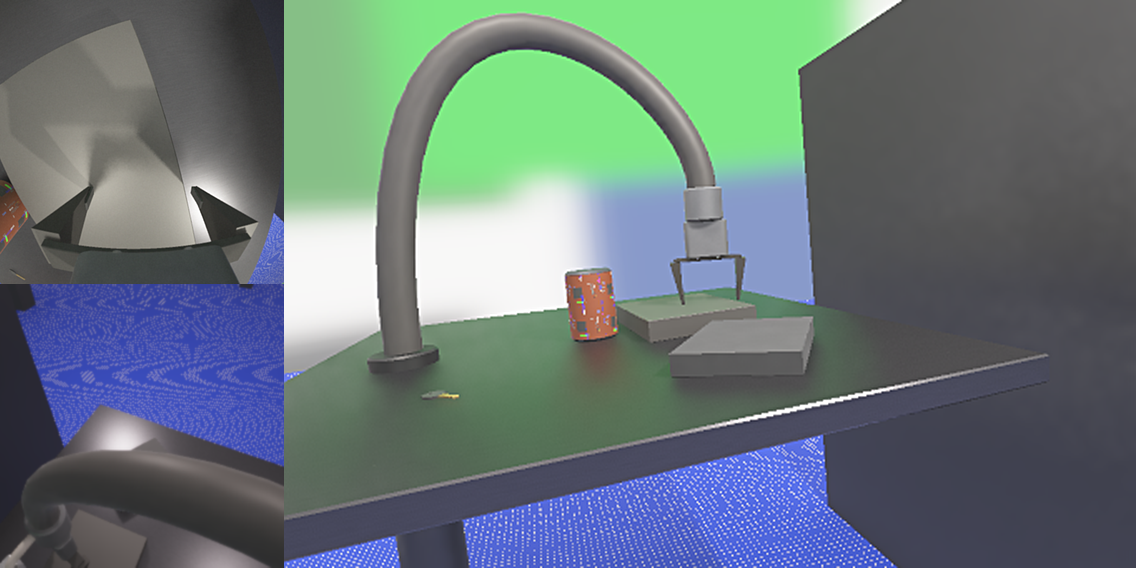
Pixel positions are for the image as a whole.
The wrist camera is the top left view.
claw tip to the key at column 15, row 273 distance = 44 cm
